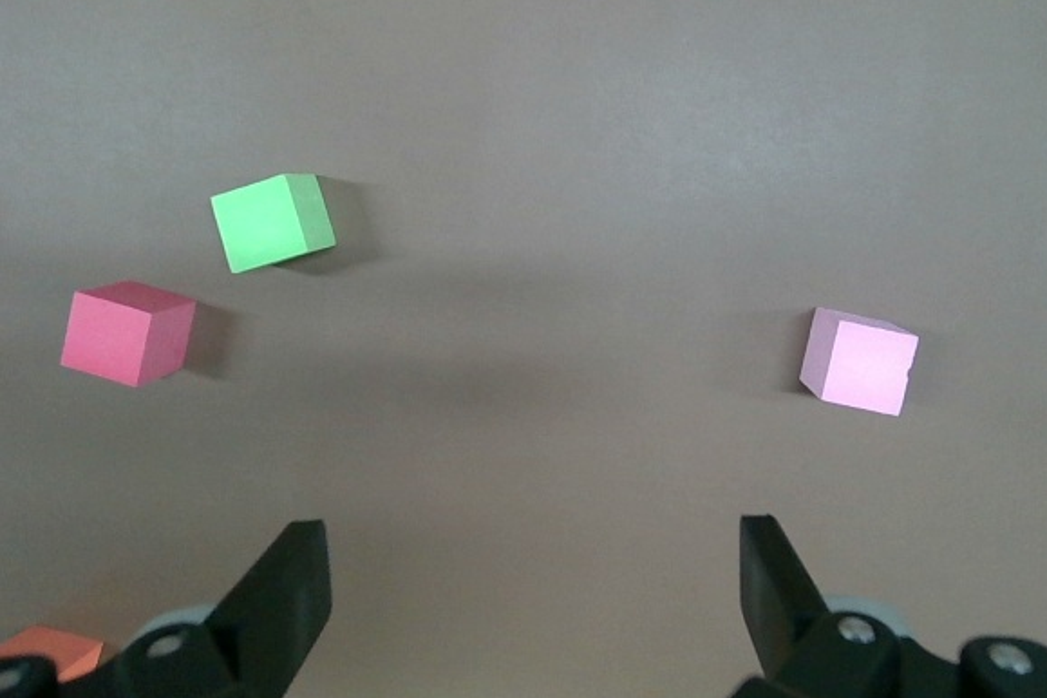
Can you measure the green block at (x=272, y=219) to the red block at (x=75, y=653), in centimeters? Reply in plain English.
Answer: The distance separating the green block at (x=272, y=219) and the red block at (x=75, y=653) is roughly 42.9 cm.
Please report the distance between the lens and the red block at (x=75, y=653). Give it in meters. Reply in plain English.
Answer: The camera sees the red block at (x=75, y=653) at a depth of 0.594 m.
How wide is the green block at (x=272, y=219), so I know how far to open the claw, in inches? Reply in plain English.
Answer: From the image, the width of the green block at (x=272, y=219) is estimated at 3.0 in.
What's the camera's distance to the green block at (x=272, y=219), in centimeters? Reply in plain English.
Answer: The distance from the camera to the green block at (x=272, y=219) is 50.8 cm.
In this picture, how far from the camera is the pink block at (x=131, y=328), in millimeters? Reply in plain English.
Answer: From where the picture was taken, the pink block at (x=131, y=328) is about 517 mm away.
